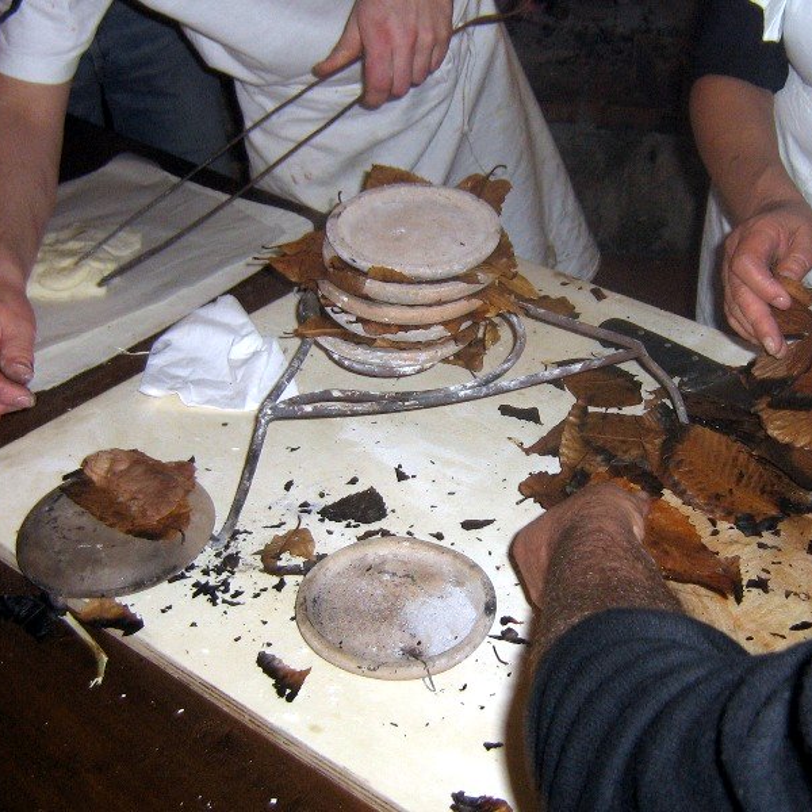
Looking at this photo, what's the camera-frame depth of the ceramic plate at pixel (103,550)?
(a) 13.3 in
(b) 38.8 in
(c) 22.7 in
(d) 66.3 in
b
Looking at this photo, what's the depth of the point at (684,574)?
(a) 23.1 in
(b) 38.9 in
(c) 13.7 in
b
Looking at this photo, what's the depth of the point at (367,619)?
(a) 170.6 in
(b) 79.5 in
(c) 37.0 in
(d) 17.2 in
c
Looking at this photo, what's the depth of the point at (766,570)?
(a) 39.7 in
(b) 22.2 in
a
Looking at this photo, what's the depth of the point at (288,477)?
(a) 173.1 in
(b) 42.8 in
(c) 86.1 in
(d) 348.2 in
b
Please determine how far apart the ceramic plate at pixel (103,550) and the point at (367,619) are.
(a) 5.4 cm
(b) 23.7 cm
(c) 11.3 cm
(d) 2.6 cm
b
